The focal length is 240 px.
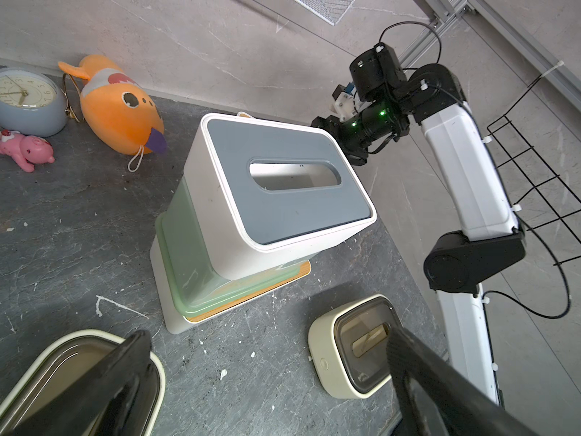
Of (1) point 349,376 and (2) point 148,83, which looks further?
(2) point 148,83

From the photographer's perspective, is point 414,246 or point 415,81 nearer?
point 415,81

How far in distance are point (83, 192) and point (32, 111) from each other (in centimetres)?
11.5

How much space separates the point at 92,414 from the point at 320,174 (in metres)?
0.24

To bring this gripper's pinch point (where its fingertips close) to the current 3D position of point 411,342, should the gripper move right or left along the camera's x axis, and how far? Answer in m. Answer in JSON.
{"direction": "right", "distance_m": 0.048}

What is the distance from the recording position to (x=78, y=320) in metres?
0.28

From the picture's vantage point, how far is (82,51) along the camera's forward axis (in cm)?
40.7

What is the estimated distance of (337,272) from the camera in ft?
1.90

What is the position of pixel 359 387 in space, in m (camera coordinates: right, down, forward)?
(0.102, 0.238, 0.386)

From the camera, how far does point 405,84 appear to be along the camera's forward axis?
36.6 centimetres

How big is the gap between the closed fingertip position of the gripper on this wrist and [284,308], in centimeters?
37.0

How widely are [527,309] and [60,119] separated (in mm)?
1021

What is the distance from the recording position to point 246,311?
0.40 meters

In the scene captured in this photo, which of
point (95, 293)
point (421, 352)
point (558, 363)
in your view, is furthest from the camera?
point (558, 363)

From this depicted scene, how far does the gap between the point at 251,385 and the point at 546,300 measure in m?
0.70

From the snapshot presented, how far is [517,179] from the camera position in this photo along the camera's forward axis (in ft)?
2.07

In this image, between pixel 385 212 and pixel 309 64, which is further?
pixel 385 212

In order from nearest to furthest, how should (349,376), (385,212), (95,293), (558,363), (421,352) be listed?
(421,352), (95,293), (349,376), (558,363), (385,212)

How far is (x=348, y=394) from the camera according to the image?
0.39 m

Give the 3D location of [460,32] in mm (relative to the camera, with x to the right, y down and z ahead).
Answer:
(457, -469, 680)

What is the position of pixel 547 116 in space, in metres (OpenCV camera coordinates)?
(0.572, -0.214, 0.588)

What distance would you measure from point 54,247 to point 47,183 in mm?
92

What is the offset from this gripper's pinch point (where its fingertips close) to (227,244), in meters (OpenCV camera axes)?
(-0.039, -0.029, 0.079)

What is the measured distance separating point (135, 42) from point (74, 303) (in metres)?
0.44

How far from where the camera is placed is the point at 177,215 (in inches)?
9.89

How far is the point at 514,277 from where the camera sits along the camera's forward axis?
656 millimetres

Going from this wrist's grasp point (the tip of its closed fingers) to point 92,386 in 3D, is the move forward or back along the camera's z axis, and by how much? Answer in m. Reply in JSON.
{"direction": "back", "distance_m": 0.033}
